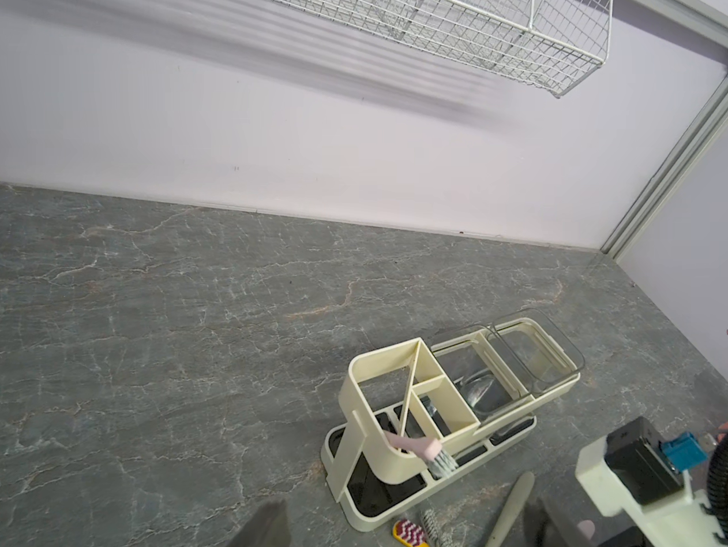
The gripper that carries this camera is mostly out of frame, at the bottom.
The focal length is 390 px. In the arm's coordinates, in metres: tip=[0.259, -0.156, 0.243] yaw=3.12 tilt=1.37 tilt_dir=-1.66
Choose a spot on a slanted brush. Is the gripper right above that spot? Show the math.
Slanted brush: pixel (416, 445)
Where the gripper would land: below the image
Offset right in the image ≈ 0.045 m
Offset up in the image ≈ 0.092 m
Image right, in the arm's axes = (cos(yaw), sin(yaw)) = (cos(3.12), sin(3.12)) = (-1.000, 0.022)
Image up, in the arm's axes = (-sin(yaw), cos(yaw)) = (-0.022, -1.000)
Move = offset right * image right + offset up * image up = 0.045 * (-1.000, 0.022) + 0.092 * (-0.022, -1.000) = (-0.047, -0.091) m
Target = tip + move = (0.259, -0.156) + (-0.047, -0.091) = (0.212, -0.247) m
Length of the move = sqrt((-0.047)^2 + (-0.091)^2) = 0.102 m
Lined up (within 0.02 m)? 0.102 >= 0.02, so no
